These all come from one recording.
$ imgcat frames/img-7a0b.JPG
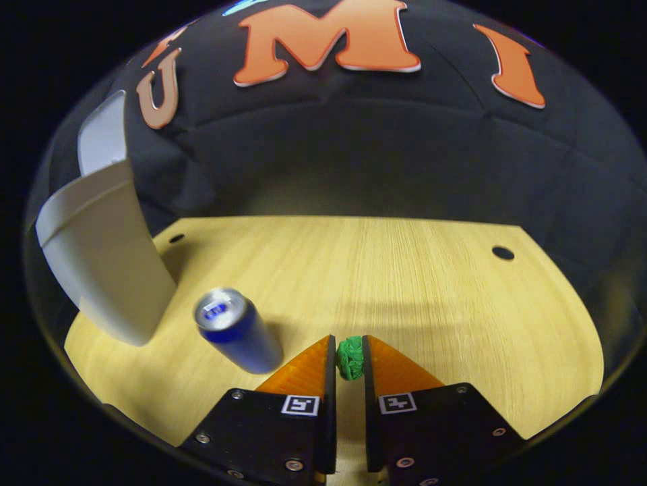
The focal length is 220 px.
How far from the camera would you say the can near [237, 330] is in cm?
That's 15.3 cm.
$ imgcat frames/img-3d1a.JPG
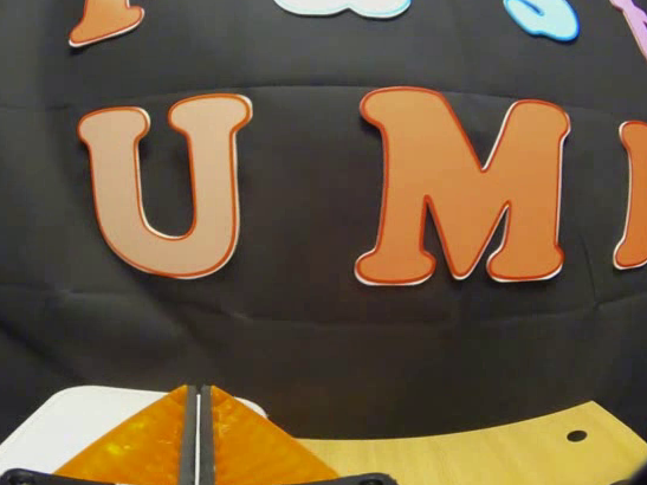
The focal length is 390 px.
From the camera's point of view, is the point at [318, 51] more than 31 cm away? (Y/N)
Y.
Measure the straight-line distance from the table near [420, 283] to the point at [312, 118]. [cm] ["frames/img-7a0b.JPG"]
It's about 38.9 cm.
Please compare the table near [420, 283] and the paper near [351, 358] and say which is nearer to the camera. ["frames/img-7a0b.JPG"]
Going with the paper.
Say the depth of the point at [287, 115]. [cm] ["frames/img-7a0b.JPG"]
Its depth is about 35.4 cm.
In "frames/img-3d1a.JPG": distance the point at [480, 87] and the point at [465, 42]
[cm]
About 9.5 cm apart.
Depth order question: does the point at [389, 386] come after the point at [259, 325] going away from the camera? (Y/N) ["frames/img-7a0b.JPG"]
N.
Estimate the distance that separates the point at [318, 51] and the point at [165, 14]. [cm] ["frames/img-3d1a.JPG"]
It comes to 31.5 cm.
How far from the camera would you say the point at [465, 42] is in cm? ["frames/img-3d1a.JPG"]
Around 55.0 cm.
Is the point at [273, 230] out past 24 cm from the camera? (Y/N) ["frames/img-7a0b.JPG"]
Y.
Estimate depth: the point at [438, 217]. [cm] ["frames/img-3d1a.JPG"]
Estimated at 59.1 cm.
